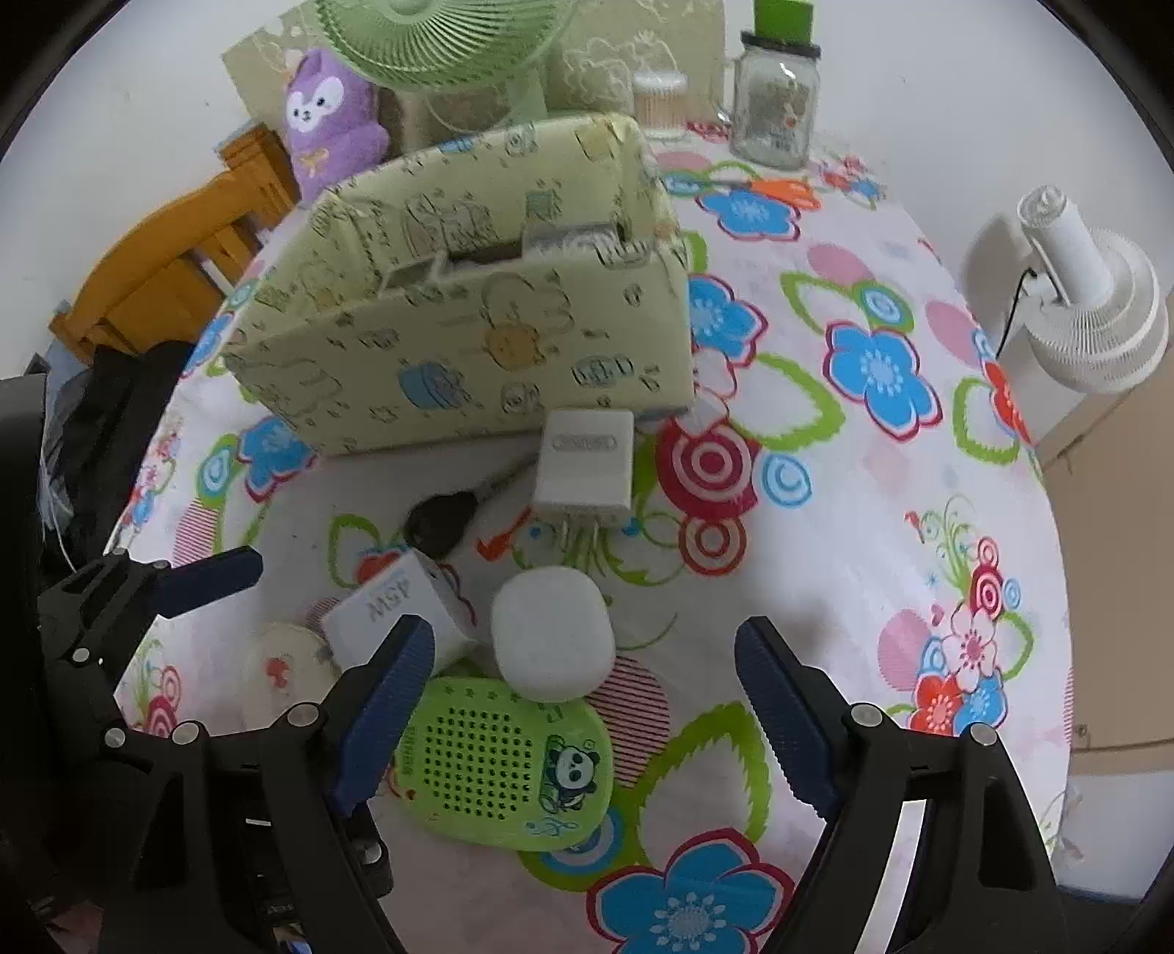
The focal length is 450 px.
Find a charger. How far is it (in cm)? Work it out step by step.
Pixel: (585, 459)
Opposite edges: (581, 518), (585, 410)
Size in the image = √((585 − 581)² + (518 − 410)²) = 108 px
Physical size ≈ 4.7 cm
Depth = focal length × physical size / size in the image = 450 × 4.7 / 108 = 19.6 cm
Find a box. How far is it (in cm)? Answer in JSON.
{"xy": [393, 326], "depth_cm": 14.3}
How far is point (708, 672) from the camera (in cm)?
16.9
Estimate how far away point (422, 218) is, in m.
0.231
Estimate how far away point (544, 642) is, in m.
0.161
